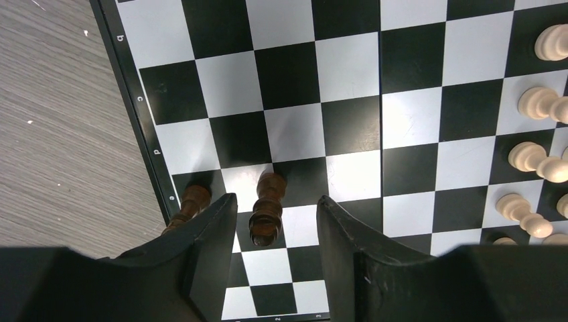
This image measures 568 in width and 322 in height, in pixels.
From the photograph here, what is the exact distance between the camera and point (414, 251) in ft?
0.242

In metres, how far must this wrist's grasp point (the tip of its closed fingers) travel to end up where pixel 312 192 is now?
0.038

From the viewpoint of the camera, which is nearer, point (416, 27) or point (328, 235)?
point (328, 235)

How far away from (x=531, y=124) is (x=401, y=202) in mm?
81

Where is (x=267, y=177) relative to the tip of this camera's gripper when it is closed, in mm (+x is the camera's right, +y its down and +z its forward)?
(-5, -10, 22)

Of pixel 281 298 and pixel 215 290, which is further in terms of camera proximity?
pixel 281 298

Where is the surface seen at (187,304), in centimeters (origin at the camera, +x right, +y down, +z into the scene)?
(-2.3, 3.5, 7.2)

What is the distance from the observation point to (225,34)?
147 millimetres

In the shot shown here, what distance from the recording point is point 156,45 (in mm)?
149

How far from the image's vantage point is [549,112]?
139 millimetres

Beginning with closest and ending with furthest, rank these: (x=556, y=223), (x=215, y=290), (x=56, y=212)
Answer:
(x=215, y=290), (x=556, y=223), (x=56, y=212)

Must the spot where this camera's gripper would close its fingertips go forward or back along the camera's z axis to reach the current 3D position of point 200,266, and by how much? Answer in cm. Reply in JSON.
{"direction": "back", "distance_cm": 6.8}

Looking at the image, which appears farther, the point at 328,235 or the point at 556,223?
the point at 556,223

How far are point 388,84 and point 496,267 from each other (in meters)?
0.137

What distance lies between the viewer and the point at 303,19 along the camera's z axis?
14.3cm

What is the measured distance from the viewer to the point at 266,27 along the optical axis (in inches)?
5.70

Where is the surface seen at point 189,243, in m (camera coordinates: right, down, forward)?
(-0.026, 0.022, 0.082)

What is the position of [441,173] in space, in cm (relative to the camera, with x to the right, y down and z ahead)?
(9.6, 0.5, 17.2)

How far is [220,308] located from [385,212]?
0.390 ft

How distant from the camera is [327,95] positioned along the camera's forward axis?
15.7cm

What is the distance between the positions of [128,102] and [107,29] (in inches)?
1.49

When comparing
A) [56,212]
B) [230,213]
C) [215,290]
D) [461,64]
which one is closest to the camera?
[215,290]

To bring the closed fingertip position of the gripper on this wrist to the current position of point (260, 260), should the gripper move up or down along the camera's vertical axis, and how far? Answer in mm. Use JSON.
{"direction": "down", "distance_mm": 49}

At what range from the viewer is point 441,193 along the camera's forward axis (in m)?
0.177

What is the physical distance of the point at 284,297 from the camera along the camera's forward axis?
0.215 meters

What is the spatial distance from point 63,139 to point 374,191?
20.4 cm

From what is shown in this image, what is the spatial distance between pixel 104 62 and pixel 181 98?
0.183 ft
